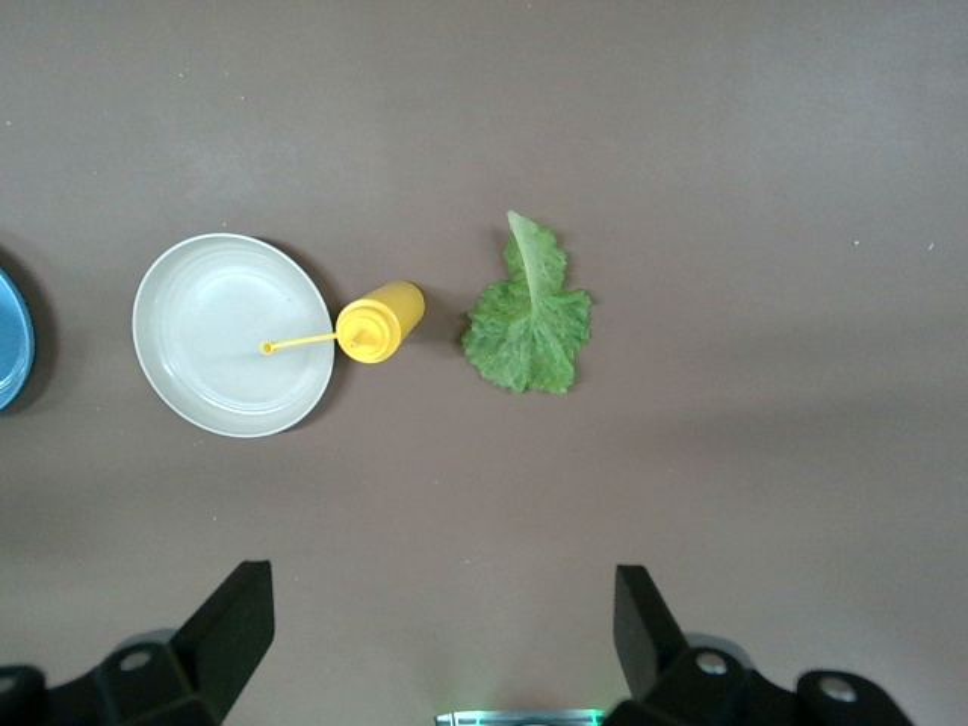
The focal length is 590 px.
<question>how far to strafe and how far to raise or lower to aim at the yellow squeeze bottle at (x=374, y=324)
Write numbers in words.</question>
<answer>Seven centimetres to the left; six centimetres up</answer>
<question>Where is the green lettuce leaf at (x=525, y=333) left-right relative to the gripper fingers, and how far? Write numbers in words.</question>
<answer>Five centimetres to the right</answer>
<question>Looking at the wrist feed, should the fingers be moved up or down to point at the green lettuce leaf at (x=525, y=333)?</question>
<answer>Up</answer>
<question>If the gripper moves 29 centimetres in the direction it points, is it still short of the green lettuce leaf at (x=525, y=333), or not?</question>
<answer>Yes</answer>
<question>Looking down the gripper's axis, how far ahead of the tips is the yellow squeeze bottle at (x=374, y=324)? Write numbers in words.</question>
<answer>Twenty-six centimetres</answer>
